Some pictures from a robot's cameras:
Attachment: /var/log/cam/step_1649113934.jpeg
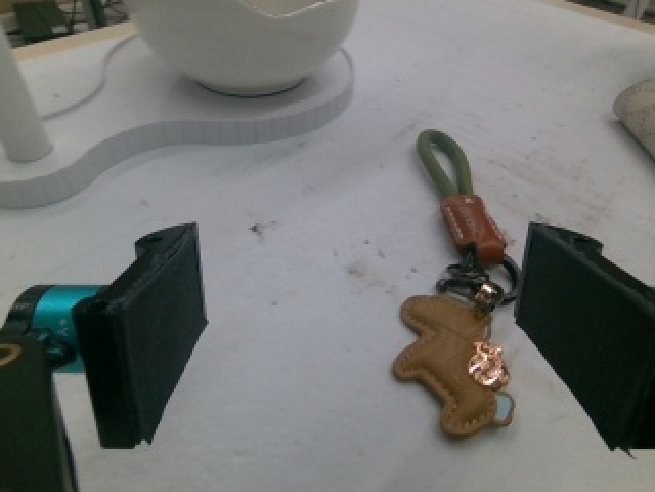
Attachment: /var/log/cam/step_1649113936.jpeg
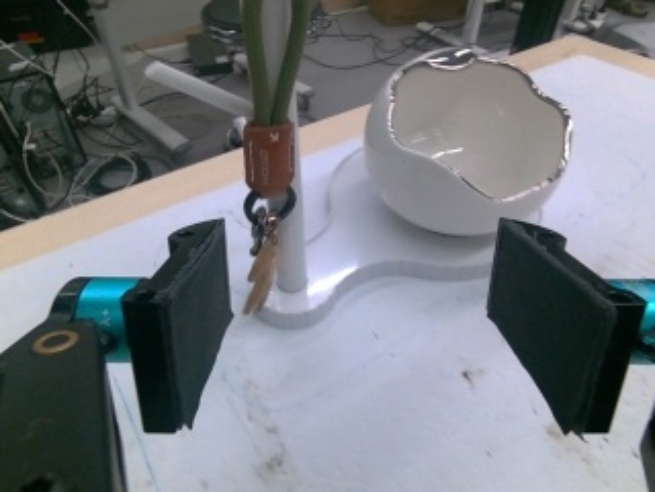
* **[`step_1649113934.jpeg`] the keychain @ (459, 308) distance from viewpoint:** 0.177 m.
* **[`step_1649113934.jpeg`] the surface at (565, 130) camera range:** 0.298 m.
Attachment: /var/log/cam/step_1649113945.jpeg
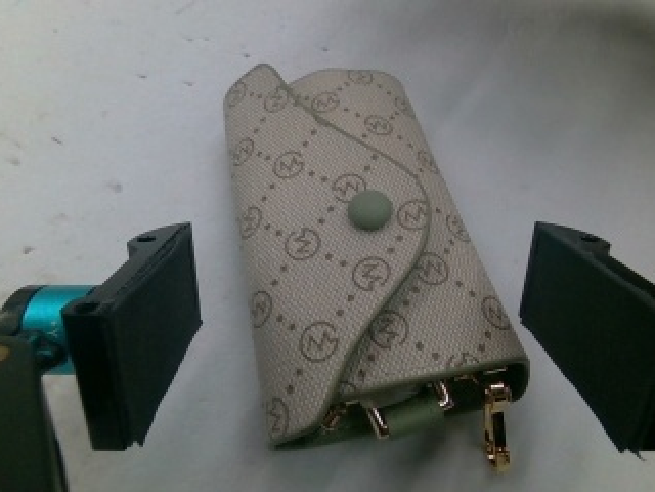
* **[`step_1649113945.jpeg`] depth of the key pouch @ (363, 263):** 0.100 m.
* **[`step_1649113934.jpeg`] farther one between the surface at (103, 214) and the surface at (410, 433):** The surface at (103, 214).
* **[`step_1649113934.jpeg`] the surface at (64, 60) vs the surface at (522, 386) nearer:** The surface at (522, 386).
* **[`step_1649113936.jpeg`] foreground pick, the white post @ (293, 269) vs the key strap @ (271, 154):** The key strap.
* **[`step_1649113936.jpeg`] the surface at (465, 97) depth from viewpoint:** 0.346 m.
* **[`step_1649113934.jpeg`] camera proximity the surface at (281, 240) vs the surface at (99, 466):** The surface at (99, 466).
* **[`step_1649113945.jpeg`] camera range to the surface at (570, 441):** 0.113 m.
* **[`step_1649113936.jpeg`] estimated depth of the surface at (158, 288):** 0.075 m.
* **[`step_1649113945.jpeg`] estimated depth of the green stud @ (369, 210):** 0.105 m.
